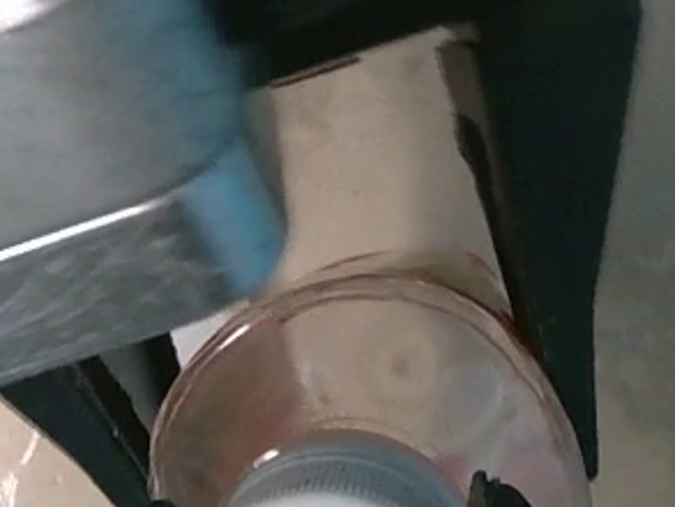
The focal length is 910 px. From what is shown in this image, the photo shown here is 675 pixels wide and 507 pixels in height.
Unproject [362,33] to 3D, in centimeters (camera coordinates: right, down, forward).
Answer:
(0.3, -2.6, 10.5)

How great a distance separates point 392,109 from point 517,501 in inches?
12.10

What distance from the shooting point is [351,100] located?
382 mm

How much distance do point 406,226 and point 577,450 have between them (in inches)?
9.72

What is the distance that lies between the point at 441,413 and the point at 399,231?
250 mm

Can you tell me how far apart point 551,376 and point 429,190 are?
252 millimetres

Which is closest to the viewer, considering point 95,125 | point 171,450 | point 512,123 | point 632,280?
point 95,125

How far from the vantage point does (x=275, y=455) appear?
0.310 feet

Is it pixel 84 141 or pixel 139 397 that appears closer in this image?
pixel 84 141

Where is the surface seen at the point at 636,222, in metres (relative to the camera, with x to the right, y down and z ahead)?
(0.125, -0.013, 0.380)

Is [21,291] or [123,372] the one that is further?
[123,372]

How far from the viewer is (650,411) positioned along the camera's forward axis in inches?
14.39

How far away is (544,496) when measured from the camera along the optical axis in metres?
0.125

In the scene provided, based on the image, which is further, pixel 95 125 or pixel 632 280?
pixel 632 280

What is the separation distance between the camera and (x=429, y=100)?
385mm

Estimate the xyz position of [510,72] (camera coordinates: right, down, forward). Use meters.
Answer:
(0.020, -0.021, 0.107)

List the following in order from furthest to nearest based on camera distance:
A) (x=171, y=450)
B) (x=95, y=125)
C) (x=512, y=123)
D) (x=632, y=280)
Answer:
(x=632, y=280) → (x=171, y=450) → (x=512, y=123) → (x=95, y=125)

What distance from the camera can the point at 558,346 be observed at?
4.97 inches

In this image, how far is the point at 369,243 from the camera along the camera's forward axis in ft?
1.219

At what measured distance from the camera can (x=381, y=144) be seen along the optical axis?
380 millimetres

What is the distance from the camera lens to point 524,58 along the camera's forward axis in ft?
0.348

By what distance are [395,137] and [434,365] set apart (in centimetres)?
26.3
